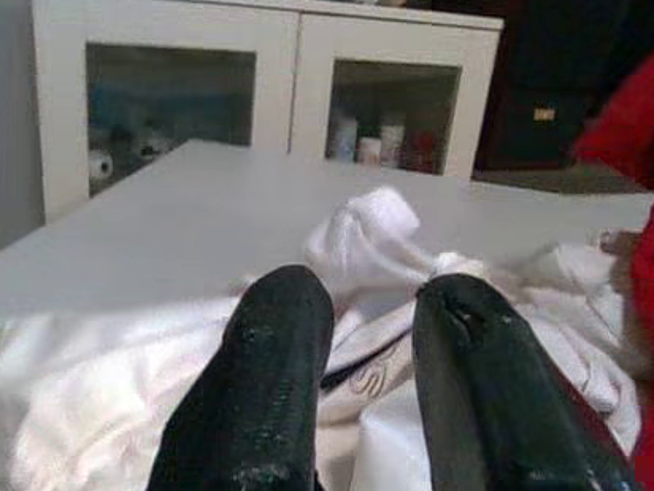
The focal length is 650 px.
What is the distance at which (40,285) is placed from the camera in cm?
39.4

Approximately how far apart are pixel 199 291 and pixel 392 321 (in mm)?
156

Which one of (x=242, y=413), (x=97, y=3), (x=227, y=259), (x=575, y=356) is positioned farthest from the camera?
(x=97, y=3)

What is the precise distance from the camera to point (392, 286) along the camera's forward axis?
1.017 feet

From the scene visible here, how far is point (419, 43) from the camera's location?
3.546 ft

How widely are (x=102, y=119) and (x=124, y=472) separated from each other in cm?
79.9

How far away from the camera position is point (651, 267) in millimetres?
280

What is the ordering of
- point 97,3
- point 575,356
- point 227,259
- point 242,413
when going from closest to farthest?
point 242,413
point 575,356
point 227,259
point 97,3

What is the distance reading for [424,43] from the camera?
3.556 feet

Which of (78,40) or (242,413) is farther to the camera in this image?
(78,40)

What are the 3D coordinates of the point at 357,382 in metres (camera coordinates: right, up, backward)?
(0.012, -0.057, -0.272)

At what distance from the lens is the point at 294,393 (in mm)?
68

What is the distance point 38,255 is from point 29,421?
0.728 ft

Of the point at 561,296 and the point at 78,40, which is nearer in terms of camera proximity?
the point at 561,296

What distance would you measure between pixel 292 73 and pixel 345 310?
2.460 ft

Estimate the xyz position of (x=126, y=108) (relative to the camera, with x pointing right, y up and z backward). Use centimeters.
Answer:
(-29.7, 20.1, -95.1)

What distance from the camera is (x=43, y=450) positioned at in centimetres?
23.3

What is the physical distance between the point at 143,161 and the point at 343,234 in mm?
765

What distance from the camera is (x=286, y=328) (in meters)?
0.079

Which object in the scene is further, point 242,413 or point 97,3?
point 97,3

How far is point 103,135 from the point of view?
95.4 centimetres

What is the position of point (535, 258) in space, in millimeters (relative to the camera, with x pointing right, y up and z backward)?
(115, -7, -364)

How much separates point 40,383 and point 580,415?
238mm
